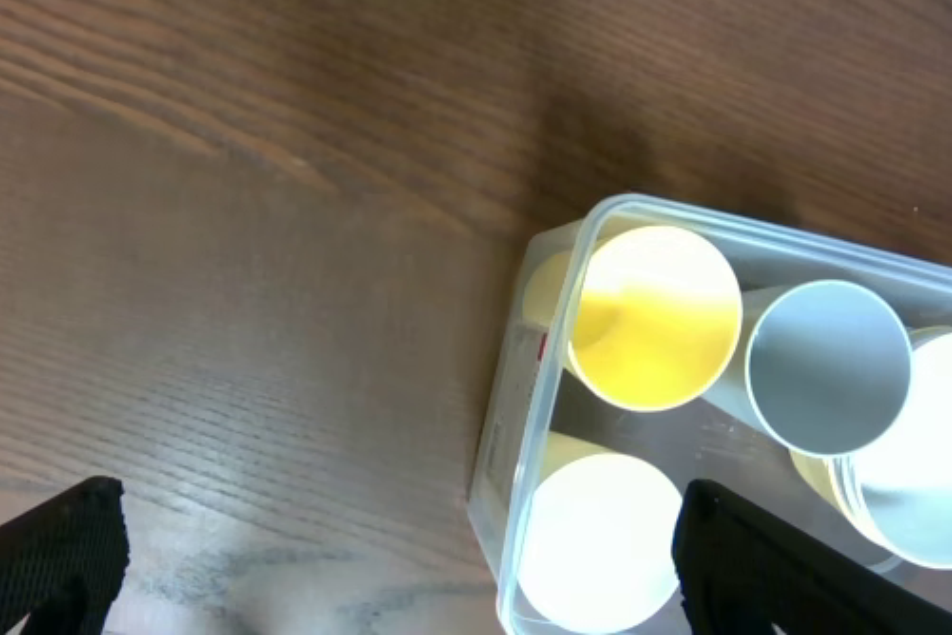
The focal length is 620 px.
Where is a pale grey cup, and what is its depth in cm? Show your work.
Location: (812, 384)
Opposite edges: (787, 445), (849, 283)
Size in the image = sqrt((849 - 787)^2 + (445 - 283)^2) = 173 px
True size ≈ 7.7 cm
Distance = focal length * true size / size in the image = 620 * 7.7 / 173 = 27.6 cm
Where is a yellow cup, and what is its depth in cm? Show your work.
Location: (660, 295)
Opposite edges: (642, 409), (672, 227)
Size in the image = sqrt((672 - 642)^2 + (409 - 227)^2) = 184 px
True size ≈ 7.9 cm
Distance = focal length * true size / size in the image = 620 * 7.9 / 184 = 26.6 cm
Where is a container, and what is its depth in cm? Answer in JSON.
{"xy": [688, 438], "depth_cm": 35.2}
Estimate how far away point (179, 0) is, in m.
0.305
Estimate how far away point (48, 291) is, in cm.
30.3
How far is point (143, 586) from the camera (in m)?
0.316
